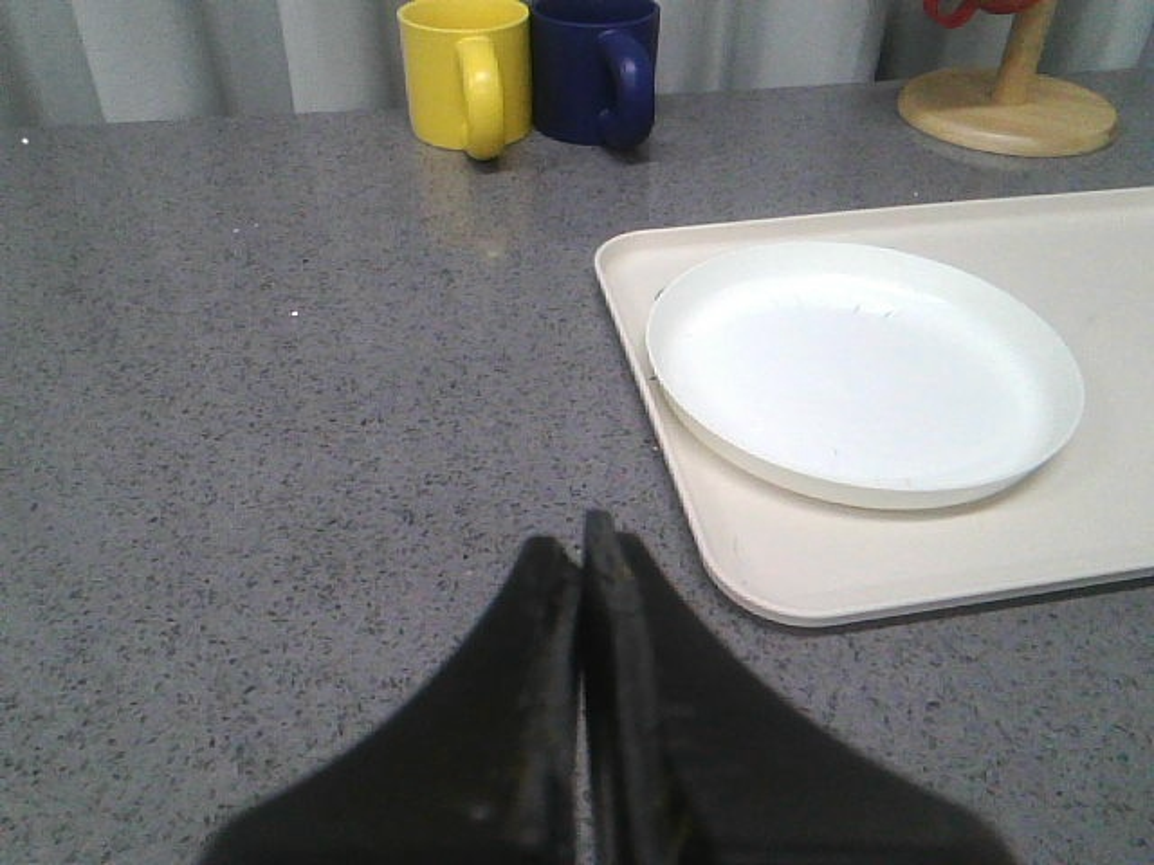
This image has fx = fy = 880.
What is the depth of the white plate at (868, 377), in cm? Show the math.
Real size ≈ 18.2 cm
Opposite edges: (648, 329), (1076, 421)
Size in the image = √((1076 - 648)² + (421 - 329)²) = 438 px
Depth = focal length · real size / size in the image = 880 · 18.2 / 438 = 36.6 cm
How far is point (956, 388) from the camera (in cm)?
39.7
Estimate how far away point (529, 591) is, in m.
0.102
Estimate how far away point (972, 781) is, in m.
0.259
